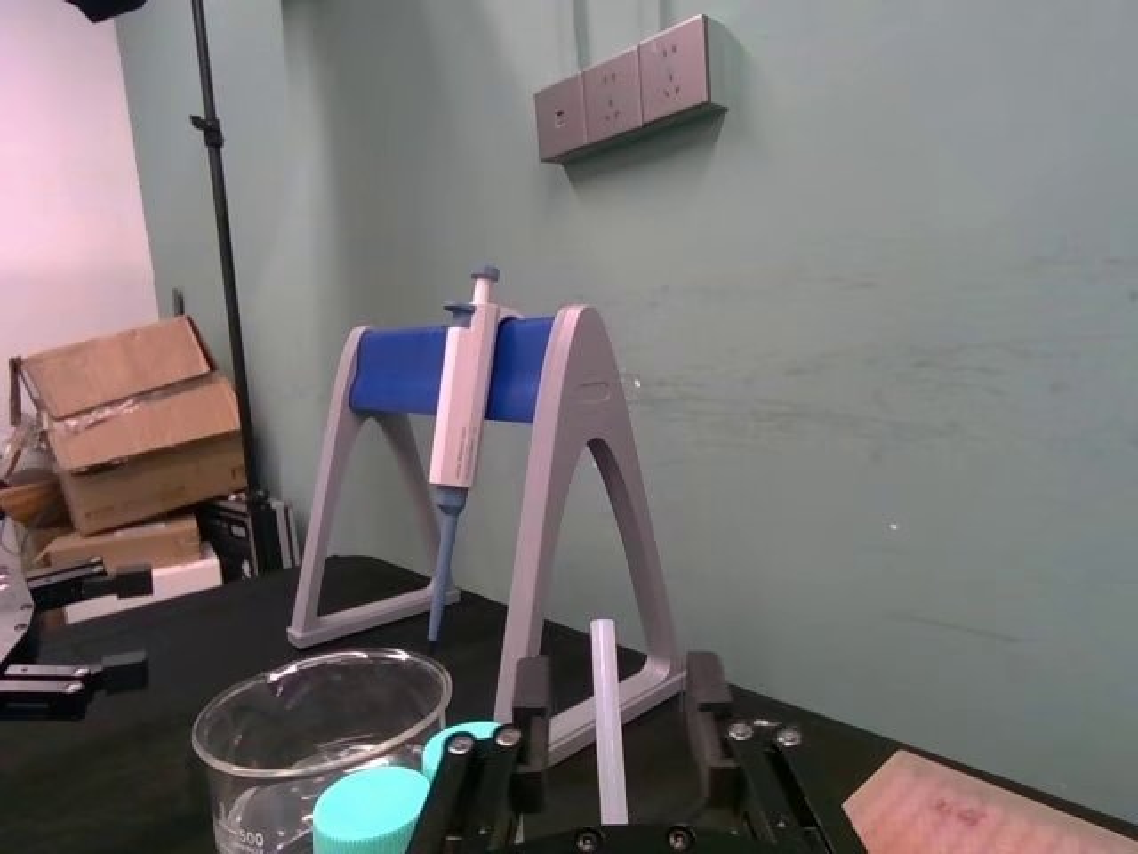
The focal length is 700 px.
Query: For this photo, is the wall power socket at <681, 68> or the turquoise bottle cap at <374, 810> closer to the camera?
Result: turquoise bottle cap
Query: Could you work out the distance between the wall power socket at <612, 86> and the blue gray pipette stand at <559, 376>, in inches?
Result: 21.5
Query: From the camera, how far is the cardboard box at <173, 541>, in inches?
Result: 64.7
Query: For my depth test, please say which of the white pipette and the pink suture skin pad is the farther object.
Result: white pipette
